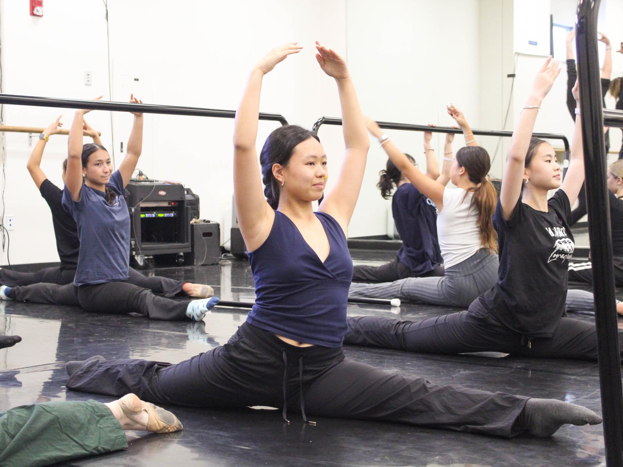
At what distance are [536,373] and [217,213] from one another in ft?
18.2

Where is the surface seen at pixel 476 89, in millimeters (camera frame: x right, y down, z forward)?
(1900, -1664, 8297)

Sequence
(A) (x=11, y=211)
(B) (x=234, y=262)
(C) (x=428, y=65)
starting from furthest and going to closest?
1. (C) (x=428, y=65)
2. (B) (x=234, y=262)
3. (A) (x=11, y=211)

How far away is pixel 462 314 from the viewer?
2.76 m

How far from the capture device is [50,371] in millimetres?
2580

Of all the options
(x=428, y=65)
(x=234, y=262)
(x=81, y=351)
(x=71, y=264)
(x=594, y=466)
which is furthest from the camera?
(x=428, y=65)

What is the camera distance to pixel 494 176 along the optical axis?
7.88 m

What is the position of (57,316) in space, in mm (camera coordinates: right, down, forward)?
(-1345, 443, 3811)

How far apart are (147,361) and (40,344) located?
1.13 meters

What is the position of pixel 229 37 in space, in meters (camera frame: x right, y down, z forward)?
(-0.88, -2.10, 7.73)

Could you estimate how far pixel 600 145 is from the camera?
1.08 meters

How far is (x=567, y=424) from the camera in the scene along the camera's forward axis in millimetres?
1845

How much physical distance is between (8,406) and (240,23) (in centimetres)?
635

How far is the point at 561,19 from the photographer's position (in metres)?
7.83

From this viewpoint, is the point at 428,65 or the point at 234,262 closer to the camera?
the point at 234,262

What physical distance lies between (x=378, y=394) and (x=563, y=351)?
109 cm

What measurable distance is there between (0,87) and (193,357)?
4.75m

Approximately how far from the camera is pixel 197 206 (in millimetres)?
7086

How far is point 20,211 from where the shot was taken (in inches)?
241

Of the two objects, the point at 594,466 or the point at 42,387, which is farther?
the point at 42,387

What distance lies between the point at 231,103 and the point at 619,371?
699 cm

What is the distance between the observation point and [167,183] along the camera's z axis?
6.77 meters

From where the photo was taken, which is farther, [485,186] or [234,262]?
[234,262]
